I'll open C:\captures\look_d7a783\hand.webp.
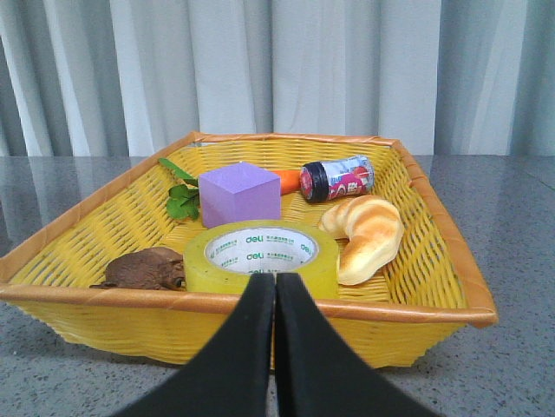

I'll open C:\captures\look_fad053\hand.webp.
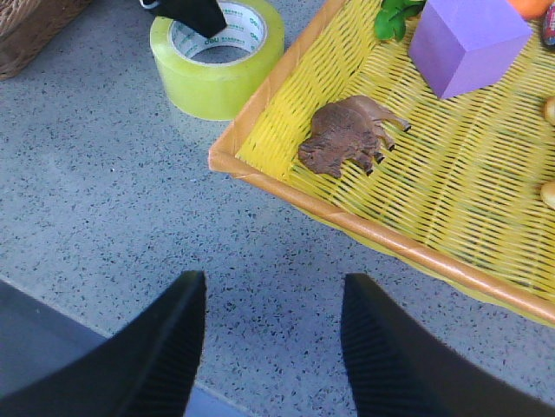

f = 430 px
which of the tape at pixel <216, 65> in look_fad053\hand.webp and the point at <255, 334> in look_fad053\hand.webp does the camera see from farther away the tape at pixel <216, 65> in look_fad053\hand.webp
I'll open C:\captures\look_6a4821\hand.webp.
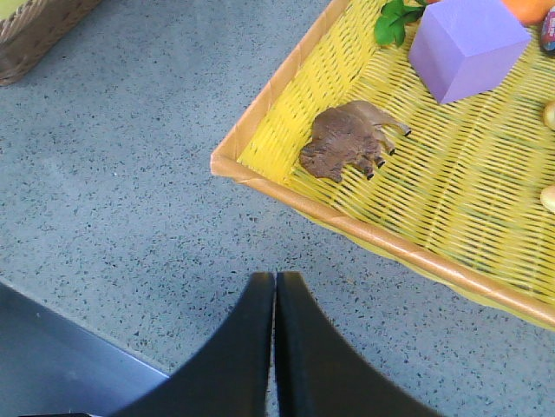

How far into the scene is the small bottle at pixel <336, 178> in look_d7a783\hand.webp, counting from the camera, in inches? 19.3 inches
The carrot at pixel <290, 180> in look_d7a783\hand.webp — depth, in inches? 20.6 inches
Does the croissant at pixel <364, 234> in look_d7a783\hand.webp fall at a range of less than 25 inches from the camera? yes
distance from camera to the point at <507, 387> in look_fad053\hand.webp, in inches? 2.6 inches
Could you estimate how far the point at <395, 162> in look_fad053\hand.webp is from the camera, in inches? 13.0 inches
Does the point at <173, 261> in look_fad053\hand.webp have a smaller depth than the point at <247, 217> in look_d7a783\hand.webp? yes
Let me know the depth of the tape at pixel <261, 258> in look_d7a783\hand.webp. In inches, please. 13.6 inches
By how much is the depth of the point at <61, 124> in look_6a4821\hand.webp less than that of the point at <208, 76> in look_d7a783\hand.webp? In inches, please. 13.0 inches
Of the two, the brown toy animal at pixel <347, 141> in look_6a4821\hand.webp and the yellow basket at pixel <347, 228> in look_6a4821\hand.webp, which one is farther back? the brown toy animal
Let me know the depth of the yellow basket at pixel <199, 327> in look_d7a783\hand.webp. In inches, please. 9.3 inches
